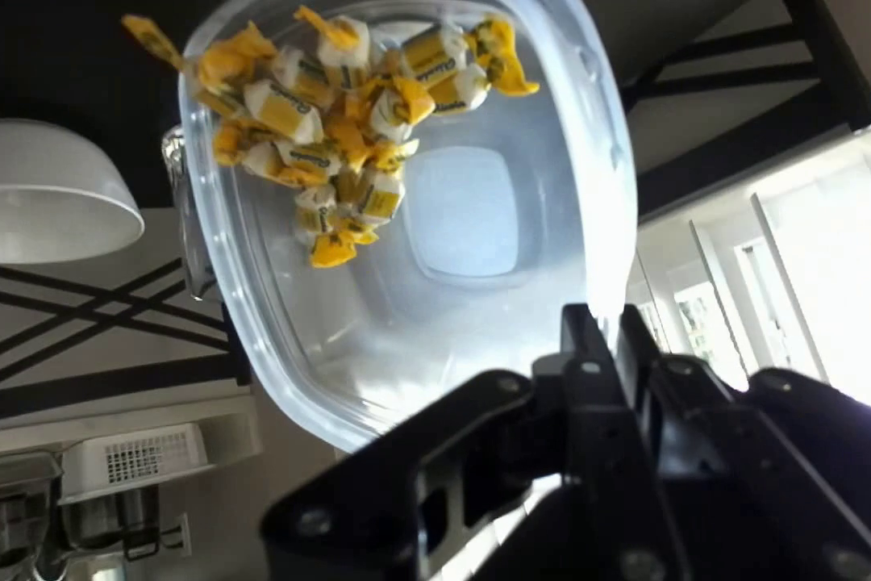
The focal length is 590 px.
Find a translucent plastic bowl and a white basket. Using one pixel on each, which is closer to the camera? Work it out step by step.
Translucent plastic bowl: at (368, 333), depth: about 22.1 cm
White basket: at (117, 462), depth: about 120.2 cm
Compare the depths: 22.1 < 120.2
Closer: translucent plastic bowl
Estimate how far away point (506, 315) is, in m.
0.218
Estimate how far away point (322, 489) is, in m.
0.091
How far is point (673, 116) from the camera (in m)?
0.801
